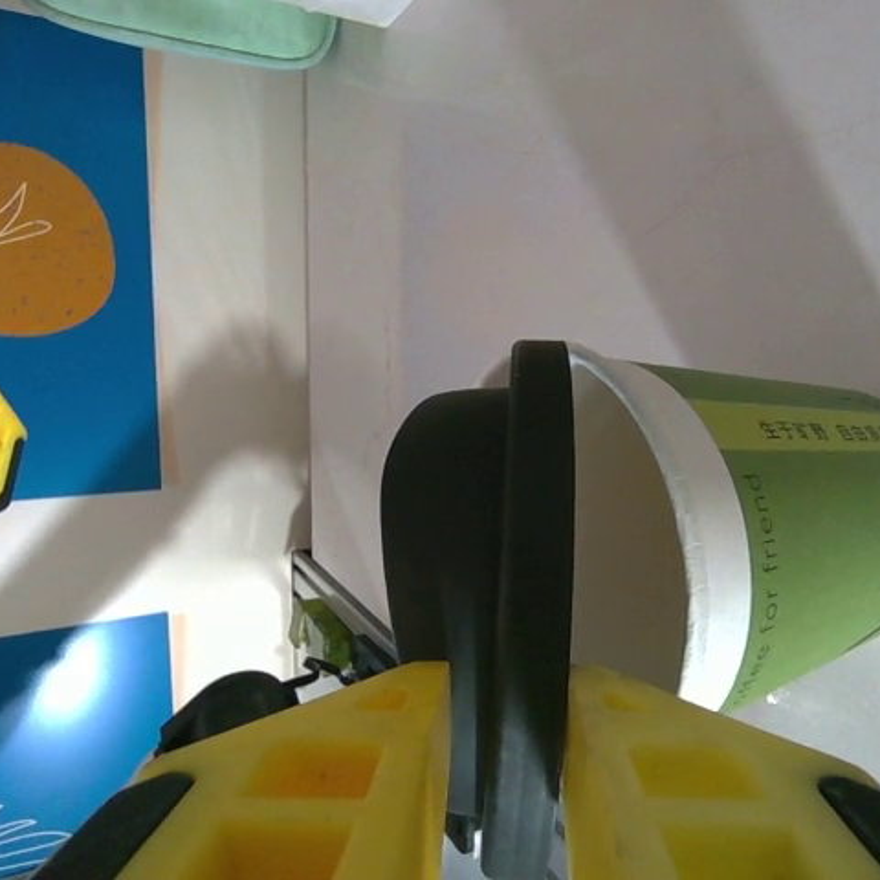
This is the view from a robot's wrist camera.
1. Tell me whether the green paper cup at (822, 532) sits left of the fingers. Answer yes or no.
no
